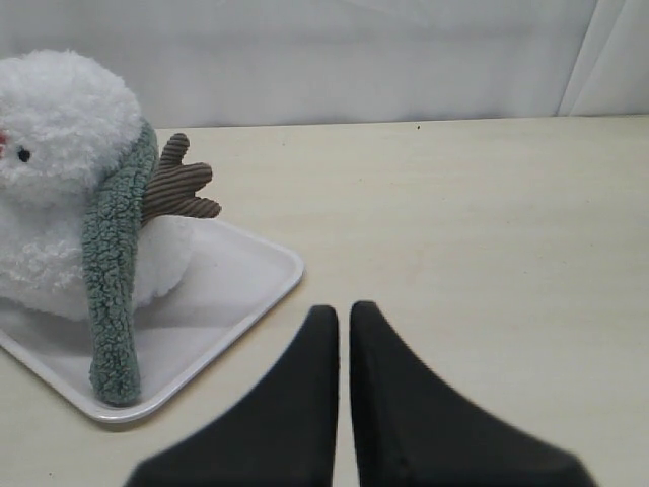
Tell me the distance between the camera and the point at (419, 141). [inches] Answer: 25.7 inches
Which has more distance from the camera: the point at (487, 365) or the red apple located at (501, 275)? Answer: no red apple visible
the depth at the point at (339, 78)? [inches] Answer: 26.6 inches
am i right that the point at (629, 75) is further from camera than the snowman located at (61, 152) Answer: yep
